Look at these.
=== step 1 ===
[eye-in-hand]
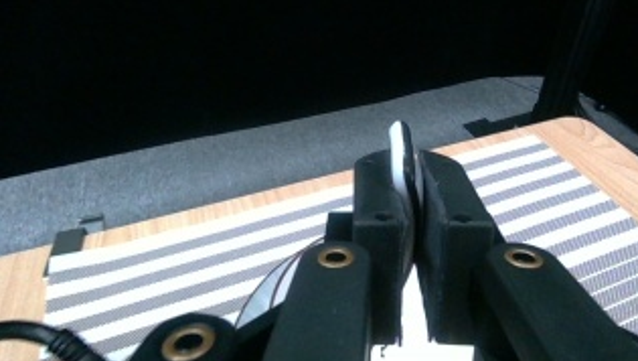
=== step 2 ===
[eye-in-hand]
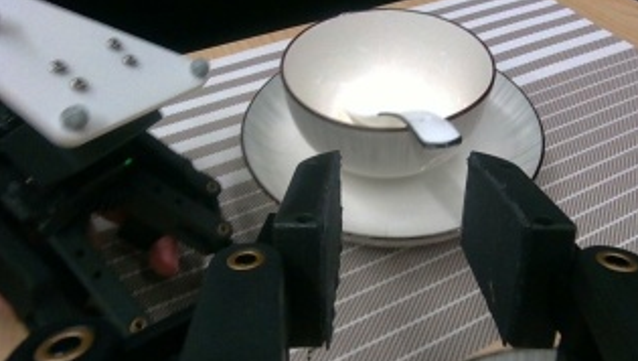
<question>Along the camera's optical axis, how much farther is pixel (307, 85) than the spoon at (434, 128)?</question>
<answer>7.8 cm</answer>
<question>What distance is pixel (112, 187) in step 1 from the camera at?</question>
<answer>126.6 cm</answer>
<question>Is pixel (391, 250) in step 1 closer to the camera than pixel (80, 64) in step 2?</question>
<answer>Yep</answer>
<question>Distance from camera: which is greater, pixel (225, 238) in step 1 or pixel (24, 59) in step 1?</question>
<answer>Pixel (24, 59) in step 1</answer>
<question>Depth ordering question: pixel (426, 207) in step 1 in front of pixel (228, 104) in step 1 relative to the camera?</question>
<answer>Yep</answer>
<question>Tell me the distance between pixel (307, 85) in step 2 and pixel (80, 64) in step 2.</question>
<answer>13.5 cm</answer>
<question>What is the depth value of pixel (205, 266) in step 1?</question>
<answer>34.3 cm</answer>
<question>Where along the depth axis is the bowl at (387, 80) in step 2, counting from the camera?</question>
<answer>27.7 cm</answer>
